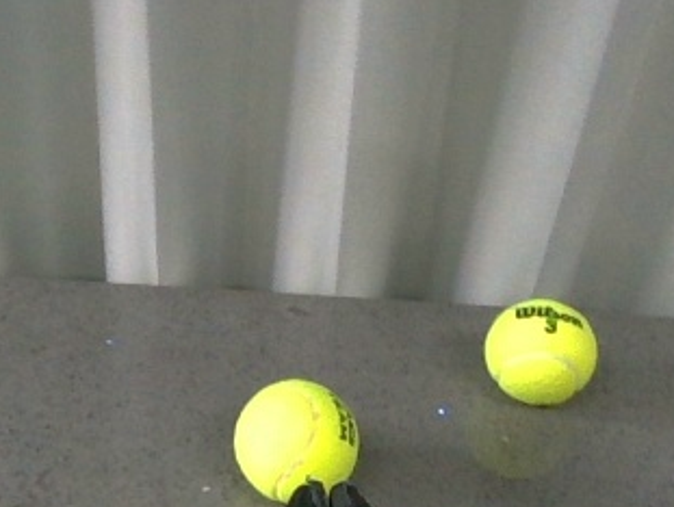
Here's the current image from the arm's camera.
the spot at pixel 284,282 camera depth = 684 millimetres
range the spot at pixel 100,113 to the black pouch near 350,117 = Not in view
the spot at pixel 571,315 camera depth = 568 millimetres
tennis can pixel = No tennis can visible
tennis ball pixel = 297,438
